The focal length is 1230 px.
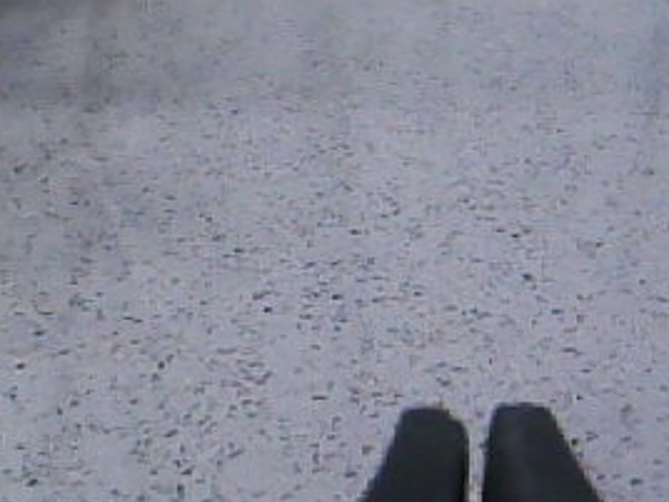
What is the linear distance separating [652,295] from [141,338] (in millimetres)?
125

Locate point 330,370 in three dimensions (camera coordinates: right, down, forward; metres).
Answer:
(-0.001, 0.027, 0.285)

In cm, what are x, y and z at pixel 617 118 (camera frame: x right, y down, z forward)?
(9.4, -4.4, 40.0)

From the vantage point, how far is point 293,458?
26.0 centimetres

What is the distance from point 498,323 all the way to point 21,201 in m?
0.16

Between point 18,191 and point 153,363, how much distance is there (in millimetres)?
112

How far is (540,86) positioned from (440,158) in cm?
6.8

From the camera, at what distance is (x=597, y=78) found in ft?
1.42

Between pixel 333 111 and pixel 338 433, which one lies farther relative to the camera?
pixel 333 111

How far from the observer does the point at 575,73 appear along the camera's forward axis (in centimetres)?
43.9

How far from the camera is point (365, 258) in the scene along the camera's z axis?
33.0 cm

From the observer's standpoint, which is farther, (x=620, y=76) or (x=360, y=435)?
(x=620, y=76)

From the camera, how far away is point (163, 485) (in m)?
0.26

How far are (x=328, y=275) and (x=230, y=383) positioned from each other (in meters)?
0.05

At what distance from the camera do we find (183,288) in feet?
1.06

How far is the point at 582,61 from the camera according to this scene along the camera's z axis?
0.45 metres

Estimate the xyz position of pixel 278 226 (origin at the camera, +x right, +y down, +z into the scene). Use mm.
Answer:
(-16, -7, 351)

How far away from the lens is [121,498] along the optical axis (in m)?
0.25

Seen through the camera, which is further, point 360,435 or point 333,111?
point 333,111

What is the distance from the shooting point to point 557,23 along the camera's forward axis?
0.49m

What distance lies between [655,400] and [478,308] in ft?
0.18
